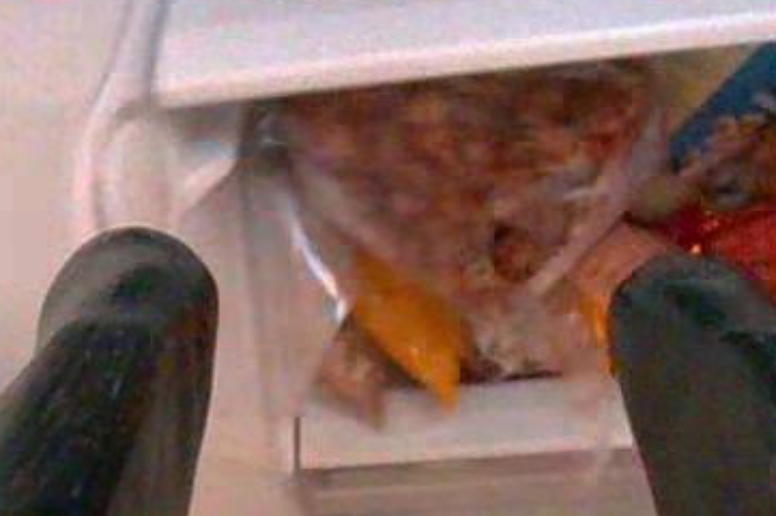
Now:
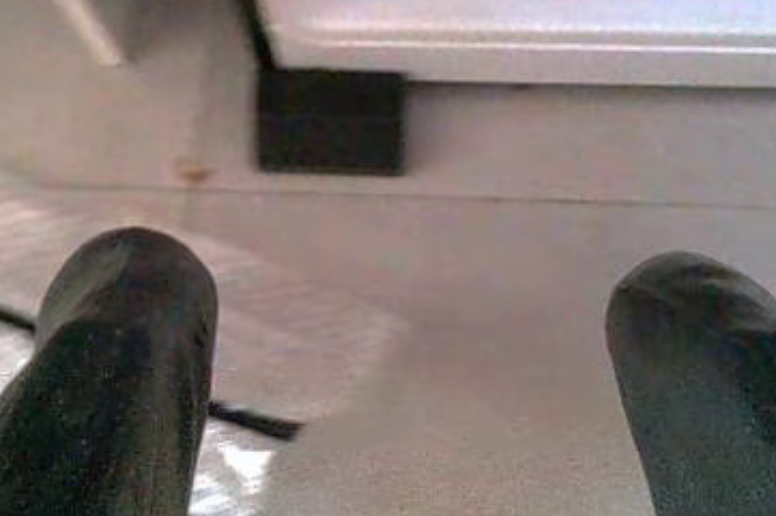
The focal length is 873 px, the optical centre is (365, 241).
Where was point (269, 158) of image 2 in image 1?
out of view
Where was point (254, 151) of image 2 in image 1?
out of view
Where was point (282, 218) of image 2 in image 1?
out of view
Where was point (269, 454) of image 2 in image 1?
out of view
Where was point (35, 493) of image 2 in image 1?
on the gripper
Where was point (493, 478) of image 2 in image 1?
out of view
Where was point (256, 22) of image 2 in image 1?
out of view
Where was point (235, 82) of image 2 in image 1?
out of view
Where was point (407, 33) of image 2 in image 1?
out of view
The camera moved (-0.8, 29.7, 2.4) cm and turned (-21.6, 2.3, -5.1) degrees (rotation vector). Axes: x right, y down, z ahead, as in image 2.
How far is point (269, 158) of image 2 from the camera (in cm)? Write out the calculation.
Match in image 1: out of view, so can't triangulate
Estimated depth: about 64.8 cm
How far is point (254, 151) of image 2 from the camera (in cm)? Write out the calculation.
Match in image 1: out of view, so can't triangulate
Estimated depth: about 65.0 cm
